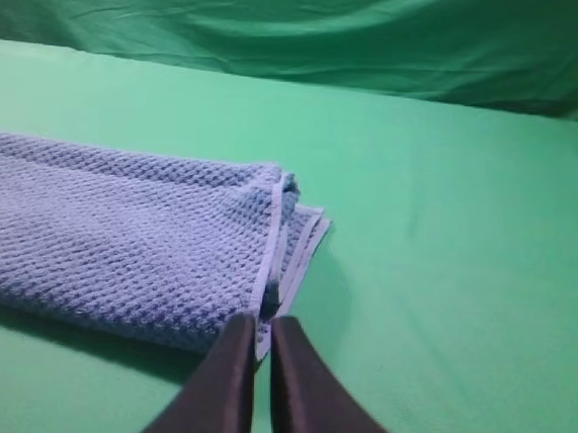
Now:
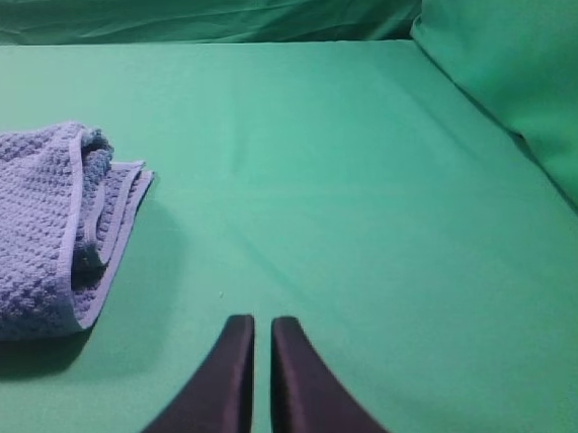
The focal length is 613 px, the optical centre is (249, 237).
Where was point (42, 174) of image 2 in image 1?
[243, 209]
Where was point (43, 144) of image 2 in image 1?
[245, 178]
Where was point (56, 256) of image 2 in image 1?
[250, 290]
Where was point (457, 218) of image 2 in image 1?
out of view
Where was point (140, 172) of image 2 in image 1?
[319, 219]
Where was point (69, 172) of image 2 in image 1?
[269, 214]
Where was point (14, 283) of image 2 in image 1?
[213, 305]
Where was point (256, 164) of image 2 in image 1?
[429, 230]
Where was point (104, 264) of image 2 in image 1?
[280, 303]
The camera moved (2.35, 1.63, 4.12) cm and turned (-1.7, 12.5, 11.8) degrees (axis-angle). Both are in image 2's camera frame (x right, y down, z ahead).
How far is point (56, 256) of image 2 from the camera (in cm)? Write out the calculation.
Same point in image 1: (250, 290)
Lens distortion: small
Without the rotation = (250, 290) rotated by (1.7, -12.5, -11.8) degrees = (125, 285)
Shift in x = 125 - 56 = 69 px
Pixels from centre = 125 - 249 = -124 px
Depth = (focal length × move right - pixels from centre × move ahead) / shift = (613 × 2.35 - (-124) × 4.12) / 69 = (1440.55 - (-510.88)) / 69 = 1951.43 / 69 = 28.3 cm
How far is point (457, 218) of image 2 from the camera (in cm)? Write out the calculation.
Same point in image 1: out of view, so can't triangulate
Depth ≈ 40.1 cm
